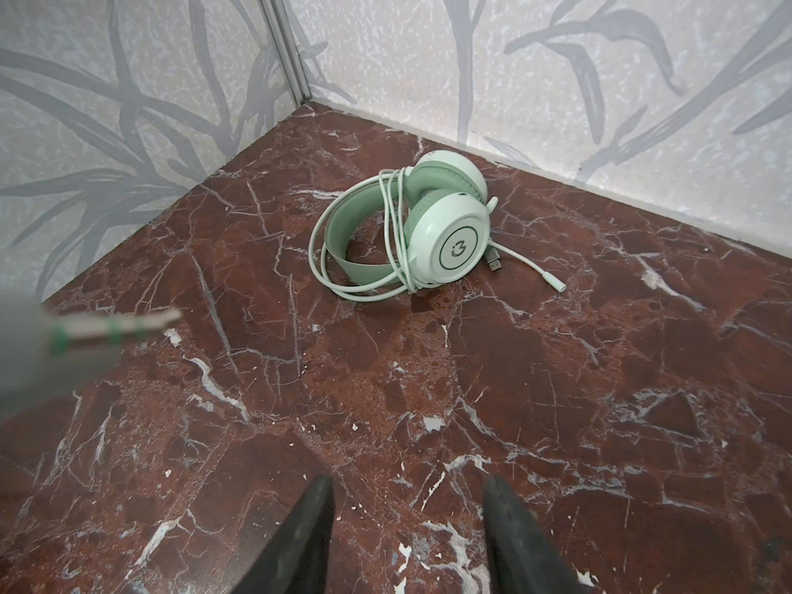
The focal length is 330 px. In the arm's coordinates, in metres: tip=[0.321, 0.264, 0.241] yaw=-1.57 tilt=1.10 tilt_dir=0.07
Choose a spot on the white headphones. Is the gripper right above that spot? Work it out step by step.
White headphones: at (437, 244)
Where the gripper would land: (436, 535)
Offset right in the picture: about 0.020 m
Offset up in the picture: about 0.228 m
Picture right, in the arm's axes = (cos(yaw), sin(yaw)) = (cos(-1.57), sin(-1.57)) = (0.001, -1.000)
Picture up, in the arm's axes = (-sin(yaw), cos(yaw)) = (1.000, 0.001)
Move = offset right * picture right + offset up * picture up = 0.020 * (0.001, -1.000) + 0.228 * (1.000, 0.001) = (0.228, -0.020) m
Goal = tip + move = (0.321, 0.264) + (0.228, -0.020) = (0.549, 0.244) m
Distance to move = sqrt(0.228^2 + (-0.020)^2) = 0.229 m
Lined up (within 0.02 m)? 0.229 >= 0.02, so no
